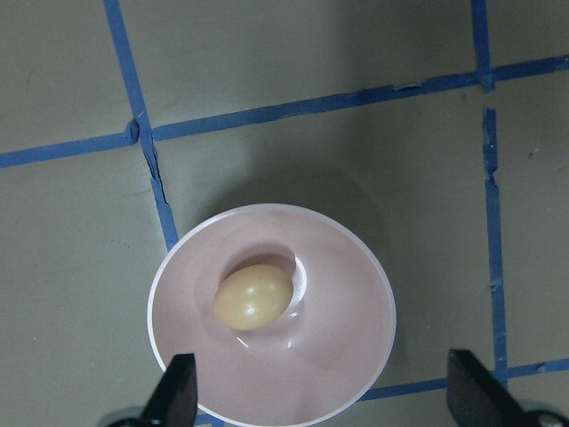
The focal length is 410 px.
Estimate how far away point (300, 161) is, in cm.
29.5
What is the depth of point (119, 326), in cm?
32.5
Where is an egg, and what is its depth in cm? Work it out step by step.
Pixel: (252, 298)
Edge pixels: (215, 298), (291, 298)
Apparent span = 291 - 215 = 76 px
Actual span: about 5.2 cm
Depth = focal length * actual span / apparent span = 410 * 5.2 / 76 = 28.1 cm
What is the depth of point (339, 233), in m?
0.245
